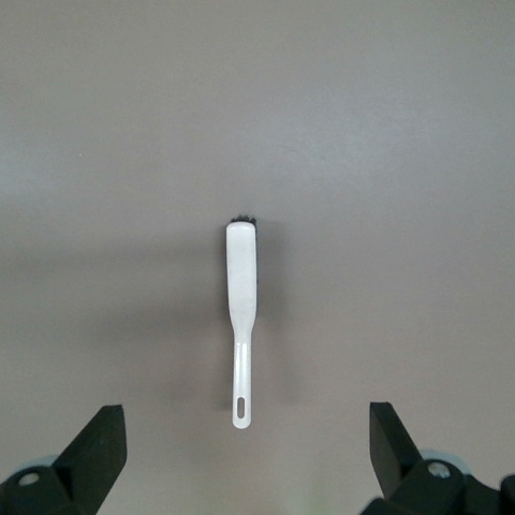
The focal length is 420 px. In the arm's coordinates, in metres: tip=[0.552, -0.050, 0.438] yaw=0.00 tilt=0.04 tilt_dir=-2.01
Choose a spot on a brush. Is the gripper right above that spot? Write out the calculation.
Brush: pixel (240, 231)
Where the gripper would land: (270, 253)
Error right in the image ≈ -0.038 m
Error up in the image ≈ 0.037 m
Image right, in the arm's axes = (cos(yaw), sin(yaw)) = (cos(0.00), sin(0.00)) = (1.000, 0.000)
Image up, in the arm's axes = (-sin(yaw), cos(yaw)) = (0.000, 1.000)
Move = error right × image right + error up × image up = -0.038 × (1.000, 0.000) + 0.037 × (0.000, 1.000) = (-0.038, 0.037) m
New position = tip + move = (0.552, -0.050) + (-0.038, 0.037) = (0.514, -0.013) m
Distance to move = √((-0.038)² + 0.037²) = 0.053 m
Lined up (within 0.02 m)? 0.053 ≥ 0.02, so no
